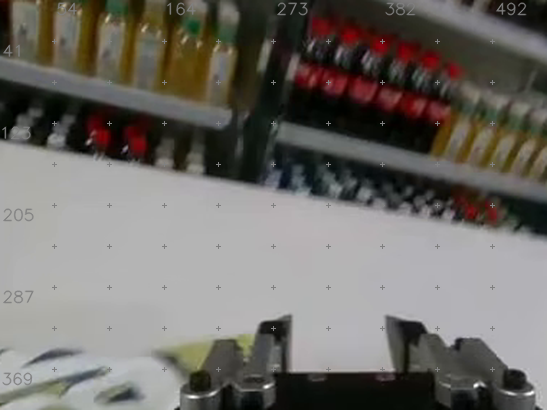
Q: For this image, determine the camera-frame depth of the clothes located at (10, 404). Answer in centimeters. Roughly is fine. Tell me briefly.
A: 26 centimeters from the camera.
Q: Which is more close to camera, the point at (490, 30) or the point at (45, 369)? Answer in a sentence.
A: It's the point at (45, 369).
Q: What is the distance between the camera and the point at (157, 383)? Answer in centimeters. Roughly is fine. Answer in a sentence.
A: The point at (157, 383) sits about 30 centimeters away.
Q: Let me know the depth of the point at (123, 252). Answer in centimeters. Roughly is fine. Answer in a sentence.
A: Its depth is about 40 centimeters.
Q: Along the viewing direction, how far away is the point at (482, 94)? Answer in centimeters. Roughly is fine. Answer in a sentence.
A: I'd estimate 119 centimeters.
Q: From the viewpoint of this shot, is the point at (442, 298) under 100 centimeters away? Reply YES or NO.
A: YES
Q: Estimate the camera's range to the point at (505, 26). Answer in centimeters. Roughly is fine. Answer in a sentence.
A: It's roughly 107 centimeters from the lens.
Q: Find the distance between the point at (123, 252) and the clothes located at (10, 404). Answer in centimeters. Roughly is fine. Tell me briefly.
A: Estimated: 16 centimeters.
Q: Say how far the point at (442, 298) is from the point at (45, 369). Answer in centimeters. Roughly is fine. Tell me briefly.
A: approx 37 centimeters
